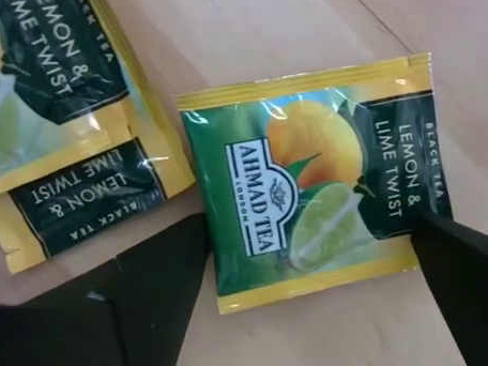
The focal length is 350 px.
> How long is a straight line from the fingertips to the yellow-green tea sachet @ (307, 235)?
1.7 centimeters.
